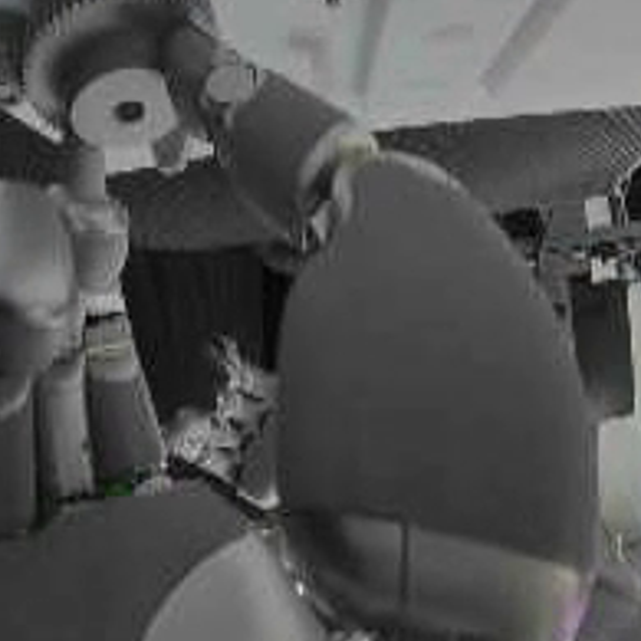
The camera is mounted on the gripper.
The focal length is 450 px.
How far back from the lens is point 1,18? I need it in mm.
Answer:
The depth is 94 millimetres.
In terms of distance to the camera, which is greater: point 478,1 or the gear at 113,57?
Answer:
Point 478,1 is further.
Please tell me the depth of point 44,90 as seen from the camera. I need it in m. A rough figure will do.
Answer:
0.10 metres or so.
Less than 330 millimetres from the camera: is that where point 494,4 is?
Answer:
Yes
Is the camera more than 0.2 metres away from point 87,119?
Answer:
No
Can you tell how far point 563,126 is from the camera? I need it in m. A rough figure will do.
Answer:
Maybe 0.30 metres.
